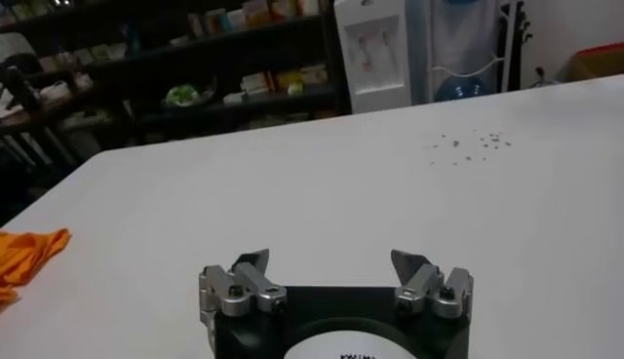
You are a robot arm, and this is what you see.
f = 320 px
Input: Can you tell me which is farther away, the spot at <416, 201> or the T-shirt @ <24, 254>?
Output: the T-shirt @ <24, 254>
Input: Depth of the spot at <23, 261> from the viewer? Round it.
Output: roughly 49 cm
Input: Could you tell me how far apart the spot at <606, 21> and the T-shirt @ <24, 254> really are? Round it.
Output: roughly 228 cm
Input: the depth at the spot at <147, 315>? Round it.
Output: roughly 37 cm
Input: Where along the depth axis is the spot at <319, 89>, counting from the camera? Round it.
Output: roughly 175 cm
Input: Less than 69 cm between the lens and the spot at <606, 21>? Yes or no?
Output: no
